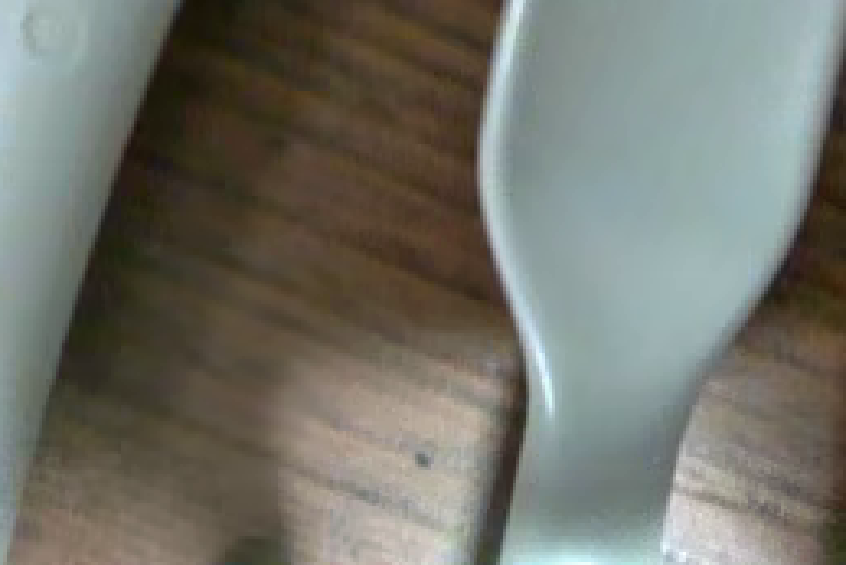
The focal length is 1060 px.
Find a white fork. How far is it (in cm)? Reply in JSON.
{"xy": [674, 44], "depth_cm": 7.8}
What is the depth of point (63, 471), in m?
0.095
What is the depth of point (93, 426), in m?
0.093
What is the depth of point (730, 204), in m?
0.081
